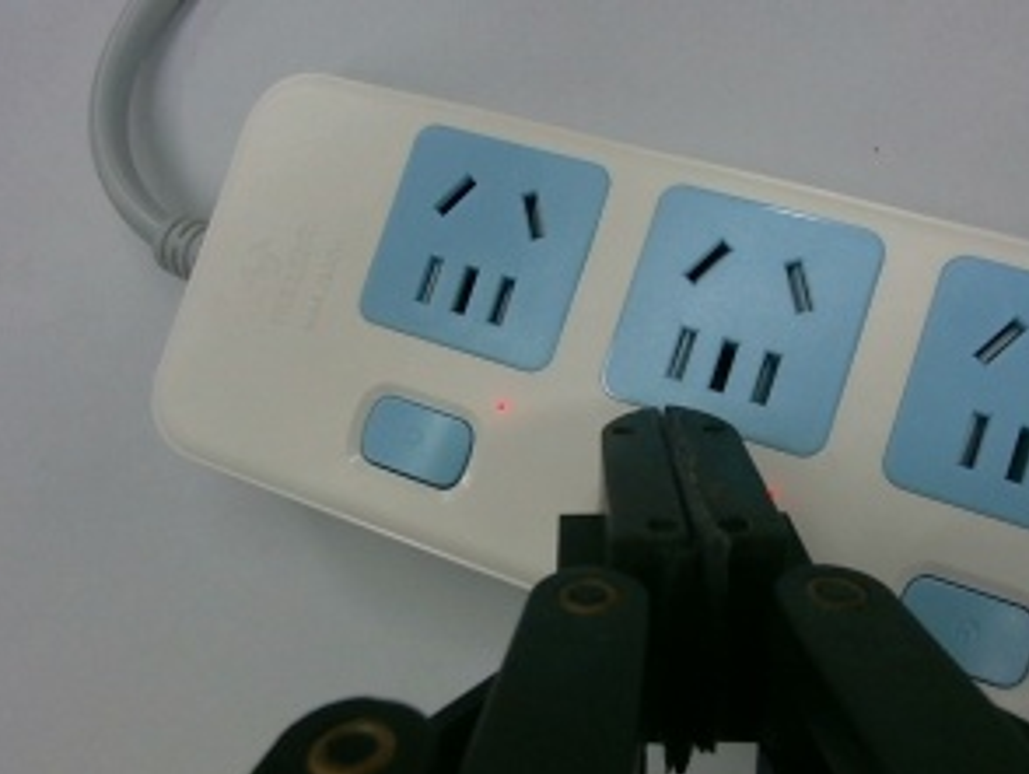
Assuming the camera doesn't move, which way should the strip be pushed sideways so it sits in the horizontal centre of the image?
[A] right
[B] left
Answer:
[A]
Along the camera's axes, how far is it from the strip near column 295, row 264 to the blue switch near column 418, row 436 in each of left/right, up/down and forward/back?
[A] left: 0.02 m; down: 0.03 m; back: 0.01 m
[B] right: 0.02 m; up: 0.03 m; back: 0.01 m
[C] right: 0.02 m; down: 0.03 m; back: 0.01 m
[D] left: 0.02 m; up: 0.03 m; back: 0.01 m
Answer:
[C]
